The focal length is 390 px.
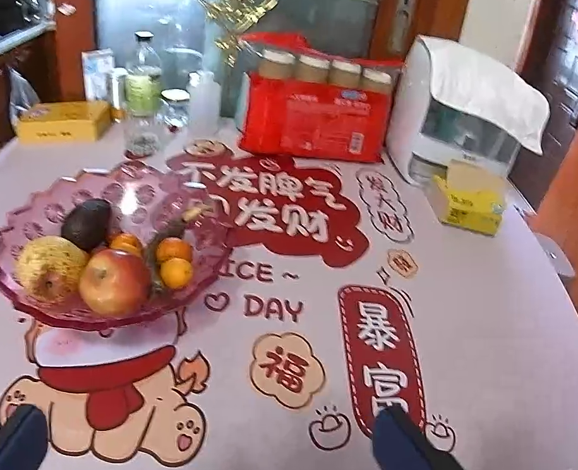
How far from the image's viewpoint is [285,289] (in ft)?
1.566

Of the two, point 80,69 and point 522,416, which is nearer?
point 522,416

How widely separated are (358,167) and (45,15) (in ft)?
7.621

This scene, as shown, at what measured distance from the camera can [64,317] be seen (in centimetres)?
30.7

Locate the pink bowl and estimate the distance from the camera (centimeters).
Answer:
[19,224], 38.9 centimeters

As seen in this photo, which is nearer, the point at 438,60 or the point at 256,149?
the point at 438,60

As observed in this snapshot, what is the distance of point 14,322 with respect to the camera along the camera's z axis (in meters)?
0.349

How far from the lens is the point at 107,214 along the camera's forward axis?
17.56 inches

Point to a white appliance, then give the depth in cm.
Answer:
(455,117), 67.9 cm

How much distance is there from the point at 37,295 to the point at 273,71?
0.523 meters

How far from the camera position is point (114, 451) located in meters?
0.277

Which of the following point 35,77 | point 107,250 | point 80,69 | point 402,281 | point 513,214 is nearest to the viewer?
point 107,250

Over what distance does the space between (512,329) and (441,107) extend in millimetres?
400

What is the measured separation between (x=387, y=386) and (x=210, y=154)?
50.6 cm

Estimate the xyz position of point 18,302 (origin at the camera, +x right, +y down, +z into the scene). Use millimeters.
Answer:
(-249, 55, 293)

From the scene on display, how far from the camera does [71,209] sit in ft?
1.501

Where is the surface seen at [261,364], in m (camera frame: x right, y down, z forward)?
(-0.027, 0.133, 0.388)

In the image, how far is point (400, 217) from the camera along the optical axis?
0.670m

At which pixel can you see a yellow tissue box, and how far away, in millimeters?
[467,199], 676 millimeters

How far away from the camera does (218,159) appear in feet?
2.282
